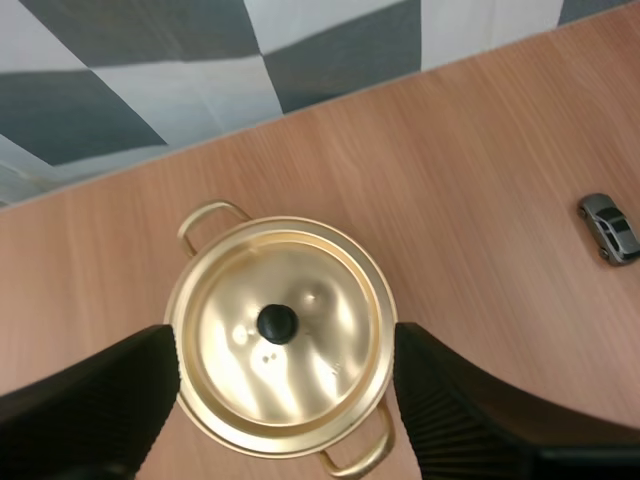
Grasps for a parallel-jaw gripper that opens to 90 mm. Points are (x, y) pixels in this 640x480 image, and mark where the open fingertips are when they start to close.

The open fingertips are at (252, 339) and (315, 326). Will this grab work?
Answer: Yes

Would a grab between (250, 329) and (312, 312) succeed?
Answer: Yes

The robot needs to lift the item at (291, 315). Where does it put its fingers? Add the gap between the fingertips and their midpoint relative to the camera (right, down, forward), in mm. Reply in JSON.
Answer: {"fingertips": [[275, 277], [276, 369]], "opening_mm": 65, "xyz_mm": [-36, 59, 278]}

